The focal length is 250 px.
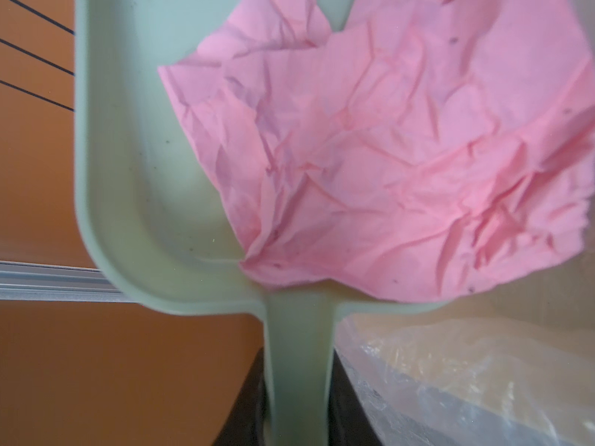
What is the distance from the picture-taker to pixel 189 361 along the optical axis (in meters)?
0.536

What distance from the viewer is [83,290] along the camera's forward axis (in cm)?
47.9

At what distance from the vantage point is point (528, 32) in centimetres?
6.5

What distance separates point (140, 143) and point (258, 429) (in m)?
0.090

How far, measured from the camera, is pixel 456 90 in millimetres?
68

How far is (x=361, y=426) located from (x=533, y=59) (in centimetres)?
10.0

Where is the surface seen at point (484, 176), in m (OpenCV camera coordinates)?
(0.053, -0.012, 0.071)

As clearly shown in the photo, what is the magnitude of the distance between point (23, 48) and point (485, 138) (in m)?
0.394

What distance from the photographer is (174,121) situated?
8.6cm

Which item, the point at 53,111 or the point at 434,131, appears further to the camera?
the point at 53,111

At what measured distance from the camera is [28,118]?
287 millimetres

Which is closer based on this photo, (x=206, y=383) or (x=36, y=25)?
(x=36, y=25)

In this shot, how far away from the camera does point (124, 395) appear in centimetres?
44.7

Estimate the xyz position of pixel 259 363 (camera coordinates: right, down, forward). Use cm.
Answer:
(-1.3, 4.4, 8.5)

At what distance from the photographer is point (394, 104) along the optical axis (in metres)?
0.073

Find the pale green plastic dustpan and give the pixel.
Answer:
(129,185)

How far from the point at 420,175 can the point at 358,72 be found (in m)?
0.034
